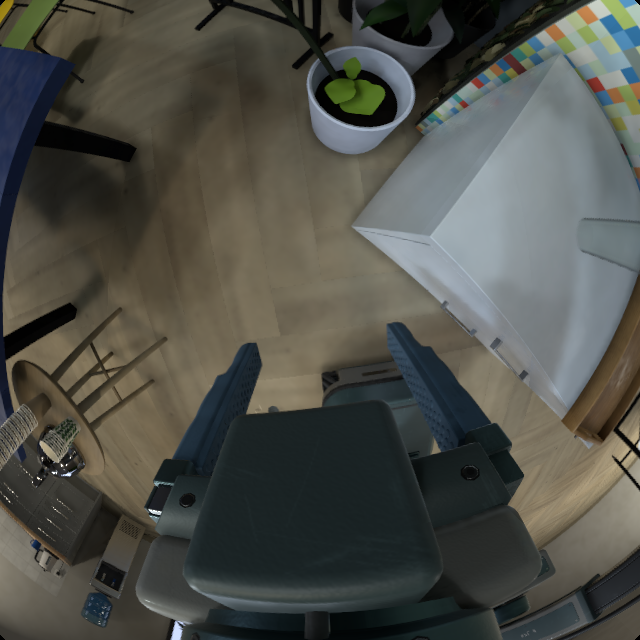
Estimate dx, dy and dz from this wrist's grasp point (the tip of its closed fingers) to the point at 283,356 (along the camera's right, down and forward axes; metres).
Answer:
(-0.157, 0.139, 0.969)

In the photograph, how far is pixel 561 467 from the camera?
168.7 centimetres

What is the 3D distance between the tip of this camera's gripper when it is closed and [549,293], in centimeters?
37.1

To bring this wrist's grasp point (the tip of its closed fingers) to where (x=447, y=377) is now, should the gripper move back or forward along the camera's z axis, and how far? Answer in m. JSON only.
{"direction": "back", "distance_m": 0.068}

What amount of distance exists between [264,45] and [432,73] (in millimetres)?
690

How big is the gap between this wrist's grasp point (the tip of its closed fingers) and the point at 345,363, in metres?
1.01

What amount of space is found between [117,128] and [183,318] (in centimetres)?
95.9

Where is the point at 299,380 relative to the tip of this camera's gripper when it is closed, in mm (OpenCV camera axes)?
(-93, 253, 1012)

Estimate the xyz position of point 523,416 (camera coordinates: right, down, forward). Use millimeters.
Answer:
(1326, 629, 1337)

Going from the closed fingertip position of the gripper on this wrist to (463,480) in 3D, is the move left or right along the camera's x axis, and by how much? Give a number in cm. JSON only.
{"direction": "right", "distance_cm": 3.0}

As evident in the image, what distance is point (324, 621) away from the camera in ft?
0.06

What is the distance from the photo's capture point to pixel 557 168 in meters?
0.24

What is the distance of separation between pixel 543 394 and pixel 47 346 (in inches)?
98.63

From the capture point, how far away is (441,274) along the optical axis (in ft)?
1.46

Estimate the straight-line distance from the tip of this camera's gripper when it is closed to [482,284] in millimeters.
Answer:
249

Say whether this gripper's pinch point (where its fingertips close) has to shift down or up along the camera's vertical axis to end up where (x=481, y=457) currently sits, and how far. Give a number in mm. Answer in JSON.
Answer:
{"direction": "down", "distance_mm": 17}

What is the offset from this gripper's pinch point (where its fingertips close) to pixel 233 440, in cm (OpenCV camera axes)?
(-1.7, 0.5, -12.6)

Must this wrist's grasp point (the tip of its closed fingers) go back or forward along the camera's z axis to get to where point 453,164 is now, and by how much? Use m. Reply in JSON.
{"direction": "forward", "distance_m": 0.176}

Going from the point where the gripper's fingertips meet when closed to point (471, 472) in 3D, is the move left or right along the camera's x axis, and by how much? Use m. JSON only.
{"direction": "right", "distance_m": 0.032}

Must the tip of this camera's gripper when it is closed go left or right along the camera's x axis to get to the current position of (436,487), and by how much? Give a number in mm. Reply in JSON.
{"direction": "right", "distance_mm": 23}
